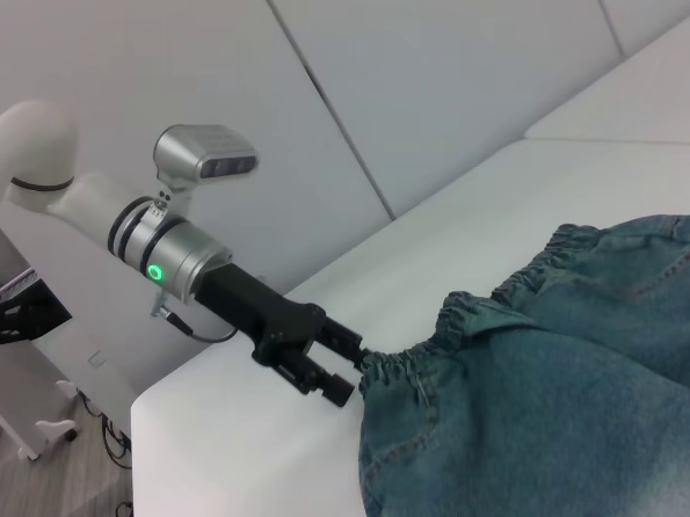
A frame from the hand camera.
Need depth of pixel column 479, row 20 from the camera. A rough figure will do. about 892mm
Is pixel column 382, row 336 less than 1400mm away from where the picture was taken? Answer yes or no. yes
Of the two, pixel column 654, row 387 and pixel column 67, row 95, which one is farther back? pixel column 67, row 95
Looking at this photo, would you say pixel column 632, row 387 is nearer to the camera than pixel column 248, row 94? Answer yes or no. yes
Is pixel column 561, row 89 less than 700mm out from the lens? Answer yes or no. no
